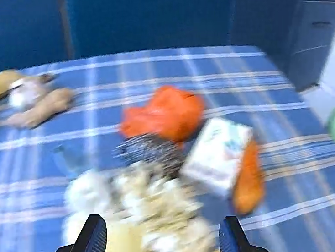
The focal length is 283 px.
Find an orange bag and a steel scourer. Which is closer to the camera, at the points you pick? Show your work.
Orange bag: pixel (167, 115), depth ≈ 28.6 cm
Steel scourer: pixel (149, 154), depth ≈ 25.2 cm
Comparison: 25.2 < 28.6
Closer to the camera: steel scourer
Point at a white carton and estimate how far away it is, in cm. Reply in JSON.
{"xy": [218, 157], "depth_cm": 27.4}
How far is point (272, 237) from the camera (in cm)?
23.4
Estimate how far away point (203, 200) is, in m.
0.261
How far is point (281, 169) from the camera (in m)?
0.287
